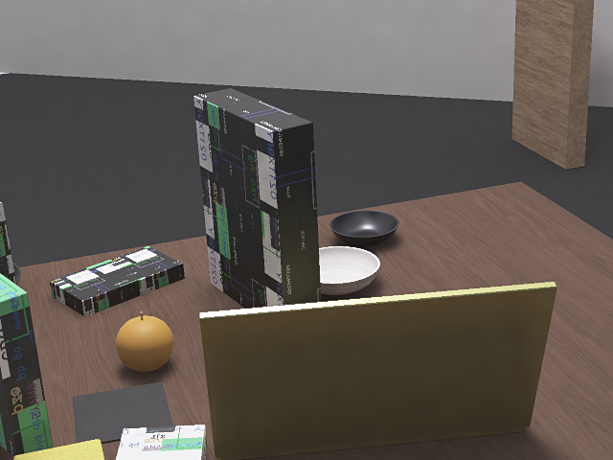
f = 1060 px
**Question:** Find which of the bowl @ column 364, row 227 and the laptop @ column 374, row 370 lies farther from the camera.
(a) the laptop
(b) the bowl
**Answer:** b

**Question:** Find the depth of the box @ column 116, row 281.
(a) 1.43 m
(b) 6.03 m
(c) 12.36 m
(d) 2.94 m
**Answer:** a

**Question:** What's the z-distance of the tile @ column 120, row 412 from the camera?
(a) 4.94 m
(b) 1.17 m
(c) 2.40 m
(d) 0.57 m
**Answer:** b

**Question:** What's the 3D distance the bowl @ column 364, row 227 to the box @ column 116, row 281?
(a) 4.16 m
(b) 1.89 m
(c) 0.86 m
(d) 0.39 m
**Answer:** d

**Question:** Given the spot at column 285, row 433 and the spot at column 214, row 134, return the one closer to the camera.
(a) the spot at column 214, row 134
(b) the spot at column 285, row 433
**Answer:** b

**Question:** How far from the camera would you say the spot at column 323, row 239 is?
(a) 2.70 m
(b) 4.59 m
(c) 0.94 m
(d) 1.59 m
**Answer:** d

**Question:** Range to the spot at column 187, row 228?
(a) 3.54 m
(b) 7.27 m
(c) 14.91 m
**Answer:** a

